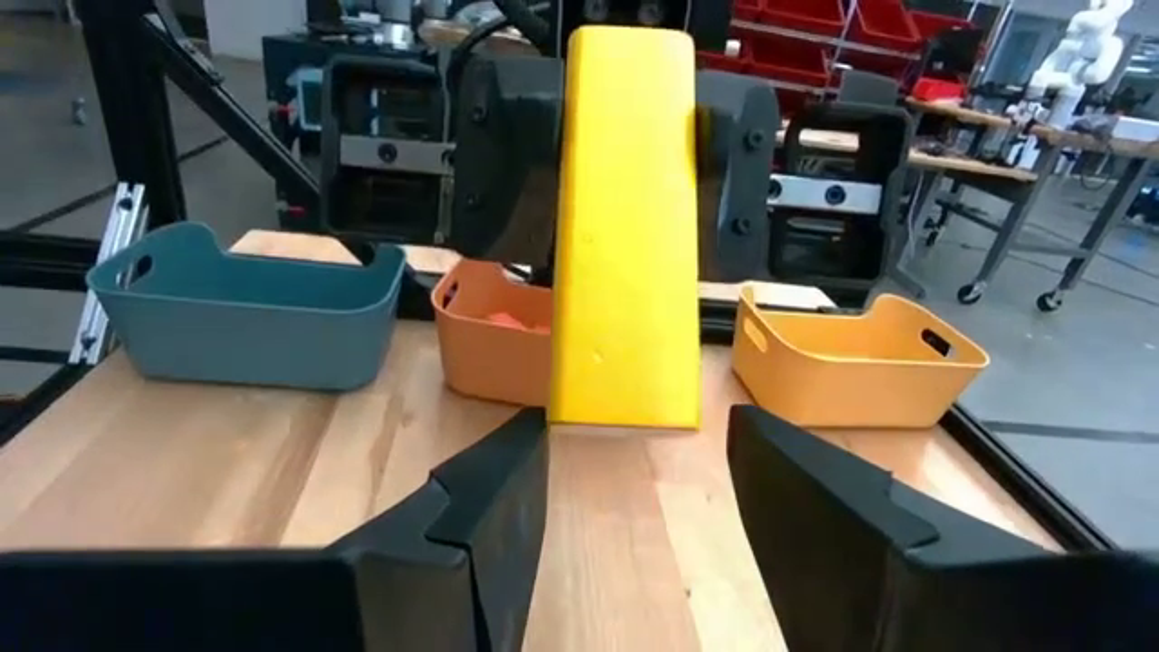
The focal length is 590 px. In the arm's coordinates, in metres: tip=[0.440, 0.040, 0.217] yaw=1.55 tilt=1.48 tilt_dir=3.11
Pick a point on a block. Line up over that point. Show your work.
Block: at (627, 227)
Going straight down, the gripper lands at: (639, 428)
Offset right in the picture: about -0.006 m
Offset up in the picture: about 0.021 m
Picture right, in the arm's axes = (cos(yaw), sin(yaw)) = (cos(1.55), sin(1.55)) = (0.021, 1.000)
Picture up, in the arm's axes = (-sin(yaw), cos(yaw)) = (-1.000, 0.021)
Move = offset right * picture right + offset up * picture up = -0.006 * (0.021, 1.000) + 0.021 * (-1.000, 0.021) = (-0.021, -0.006) m
New position = tip + move = (0.440, 0.040) + (-0.021, -0.006) = (0.419, 0.034) m
Length of the move = sqrt((-0.021)^2 + (-0.006)^2) = 0.022 m
Lined up before moving (within 0.02 m)? 0.022 >= 0.02, so no
